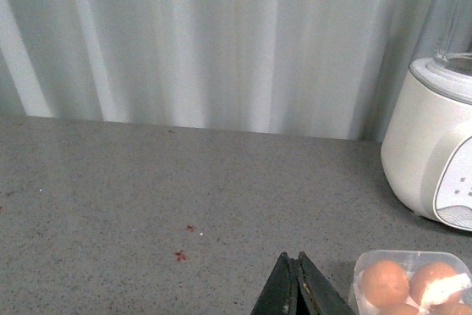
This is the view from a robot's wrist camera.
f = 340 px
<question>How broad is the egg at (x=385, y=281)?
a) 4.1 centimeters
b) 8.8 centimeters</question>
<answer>a</answer>
